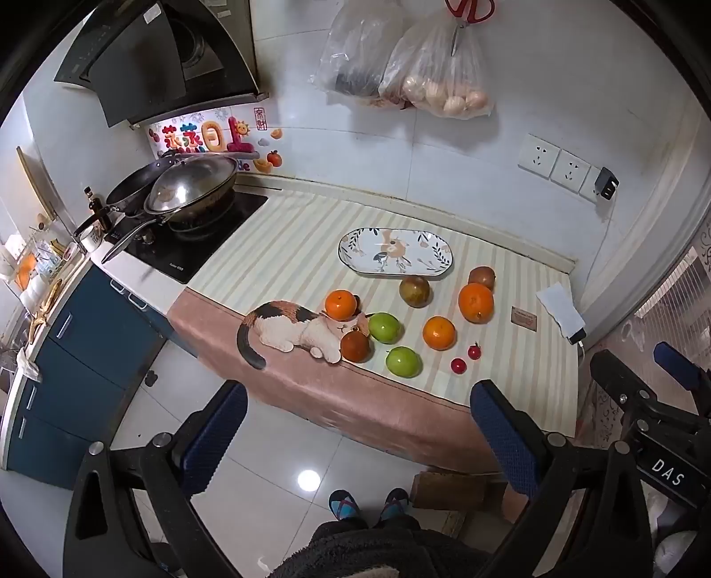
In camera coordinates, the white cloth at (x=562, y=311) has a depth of 55 centimetres.
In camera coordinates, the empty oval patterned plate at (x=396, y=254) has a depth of 66 centimetres.
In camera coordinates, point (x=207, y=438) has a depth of 8 centimetres.
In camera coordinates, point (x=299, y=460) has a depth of 103 centimetres.
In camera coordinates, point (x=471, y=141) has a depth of 52 centimetres.
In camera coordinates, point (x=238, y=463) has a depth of 100 centimetres.
